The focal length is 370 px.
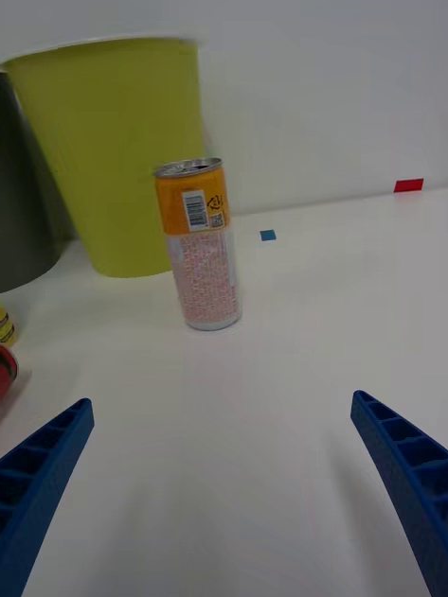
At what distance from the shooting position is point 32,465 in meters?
0.114

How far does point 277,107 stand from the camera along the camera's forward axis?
1.690ft

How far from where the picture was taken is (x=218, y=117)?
51.7cm

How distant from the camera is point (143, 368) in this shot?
0.287 metres

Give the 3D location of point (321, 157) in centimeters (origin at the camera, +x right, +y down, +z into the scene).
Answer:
(14.6, -21.2, 55.4)

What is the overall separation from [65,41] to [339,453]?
21.58 inches

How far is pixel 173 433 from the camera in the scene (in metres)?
0.228

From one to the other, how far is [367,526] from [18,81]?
43.9 centimetres

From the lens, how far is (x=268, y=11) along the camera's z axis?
45.9 centimetres

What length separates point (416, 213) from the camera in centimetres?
49.5

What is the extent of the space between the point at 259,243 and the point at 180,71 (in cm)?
21.0

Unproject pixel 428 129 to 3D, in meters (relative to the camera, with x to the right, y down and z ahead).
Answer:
(0.301, -0.250, 0.541)

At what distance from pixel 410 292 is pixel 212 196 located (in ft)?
0.652

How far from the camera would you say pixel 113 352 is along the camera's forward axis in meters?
0.311

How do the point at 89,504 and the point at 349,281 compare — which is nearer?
the point at 89,504

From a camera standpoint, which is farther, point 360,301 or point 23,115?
point 23,115

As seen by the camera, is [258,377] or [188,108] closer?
[258,377]

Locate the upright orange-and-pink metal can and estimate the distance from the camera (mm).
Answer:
(200, 245), 280 mm
